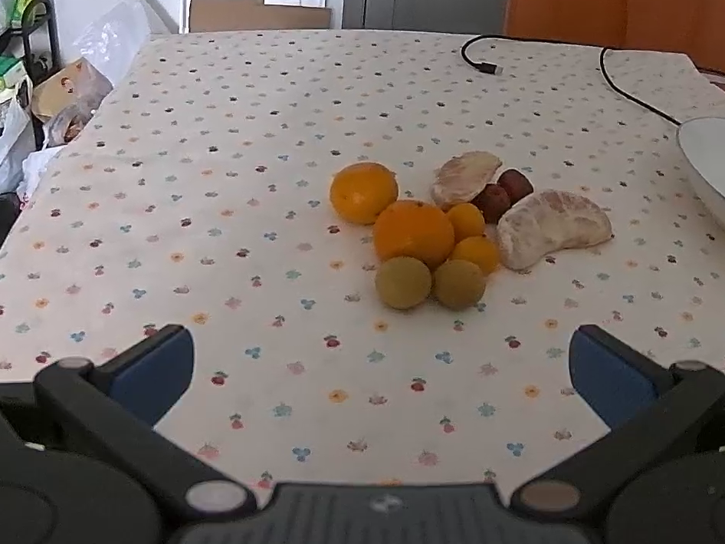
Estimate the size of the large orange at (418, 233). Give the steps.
Actual size ≈ 4.2 cm
Endpoints: (374, 225), (453, 240)
Apparent size = √((453 − 374)² + (240 − 225)²) = 80 px
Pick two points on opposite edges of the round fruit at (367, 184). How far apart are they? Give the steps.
Actual size ≈ 3.9 cm
Endpoints: (338, 214), (385, 167)
Apparent size = √((385 − 338)² + (214 − 167)²) = 66 px
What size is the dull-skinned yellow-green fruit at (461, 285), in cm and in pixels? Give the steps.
Actual size ≈ 2.7 cm
Endpoints: (433, 285), (485, 285)
Apparent size = 485 − 433 = 52 px
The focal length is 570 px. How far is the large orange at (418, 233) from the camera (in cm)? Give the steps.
Distance from the camera = focal length × actual size / apparent size = 570 × 4.2 / 80 = 29.9 cm
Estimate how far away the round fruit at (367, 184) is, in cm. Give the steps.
Distance from the camera = focal length × actual size / apparent size = 570 × 3.9 / 66 = 33.7 cm
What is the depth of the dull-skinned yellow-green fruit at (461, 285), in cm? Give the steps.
Distance from the camera = focal length × actual size / apparent size = 570 × 2.7 / 52 = 29.6 cm
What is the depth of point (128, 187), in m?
0.35
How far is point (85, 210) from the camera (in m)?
0.32
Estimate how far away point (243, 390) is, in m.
0.23
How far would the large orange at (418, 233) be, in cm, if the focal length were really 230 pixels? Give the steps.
Distance from the camera = focal length × actual size / apparent size = 230 × 4.2 / 80 = 12.1 cm
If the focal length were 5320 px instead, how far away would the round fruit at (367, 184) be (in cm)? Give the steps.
Distance from the camera = focal length × actual size / apparent size = 5320 × 3.9 / 66 = 314.4 cm
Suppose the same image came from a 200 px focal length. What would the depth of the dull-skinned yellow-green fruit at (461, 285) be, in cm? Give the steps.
Distance from the camera = focal length × actual size / apparent size = 200 × 2.7 / 52 = 10.4 cm
